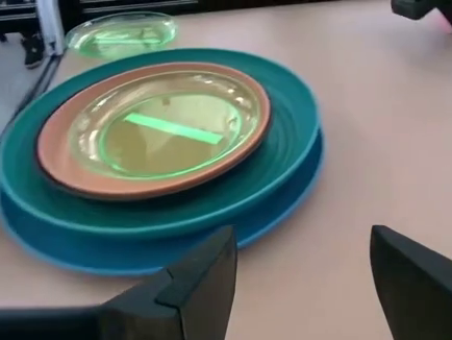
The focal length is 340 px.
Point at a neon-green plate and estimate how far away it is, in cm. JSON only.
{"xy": [167, 131], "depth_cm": 29.3}
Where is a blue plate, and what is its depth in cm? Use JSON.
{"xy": [150, 239], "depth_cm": 20.1}
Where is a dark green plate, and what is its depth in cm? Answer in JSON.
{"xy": [285, 104], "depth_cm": 30.9}
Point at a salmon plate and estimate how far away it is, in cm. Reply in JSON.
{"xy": [82, 166], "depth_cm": 24.9}
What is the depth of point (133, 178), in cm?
23.0
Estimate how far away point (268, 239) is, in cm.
23.8
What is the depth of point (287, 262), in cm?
22.6
